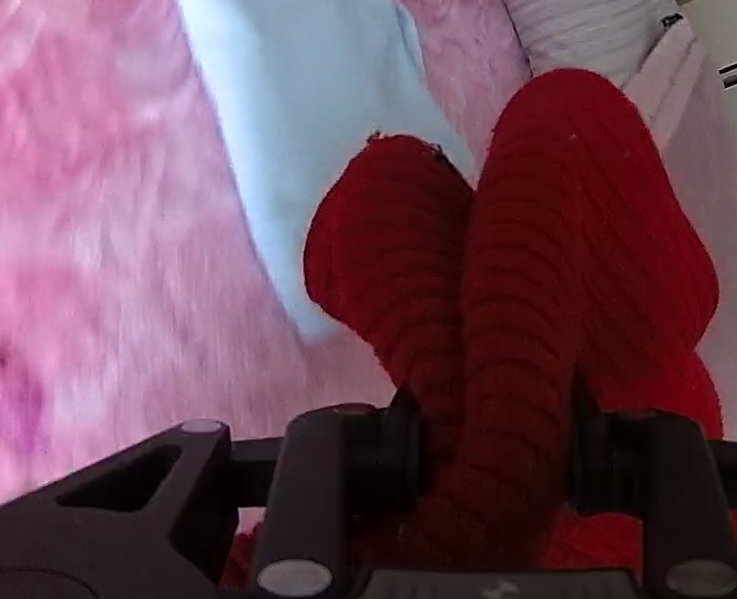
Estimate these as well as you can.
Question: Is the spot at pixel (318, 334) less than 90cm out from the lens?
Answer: yes

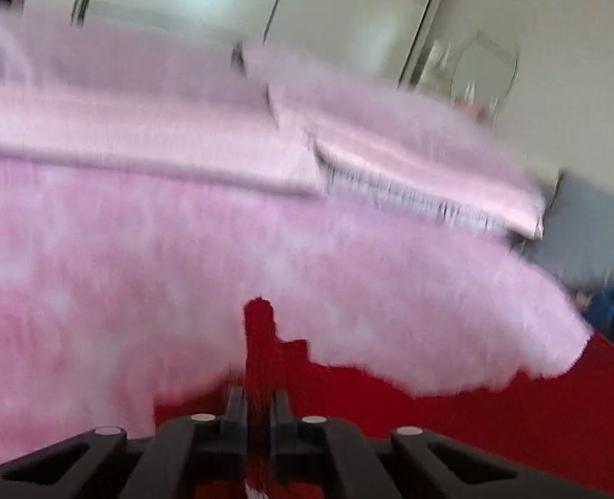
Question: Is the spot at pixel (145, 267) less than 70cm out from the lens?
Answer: yes

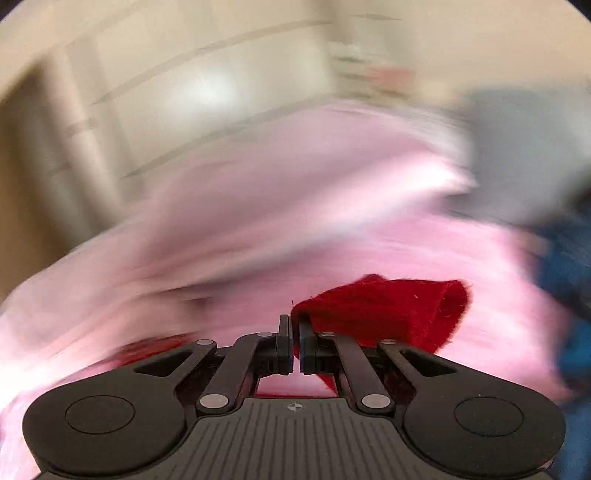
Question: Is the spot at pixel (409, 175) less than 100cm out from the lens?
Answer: yes

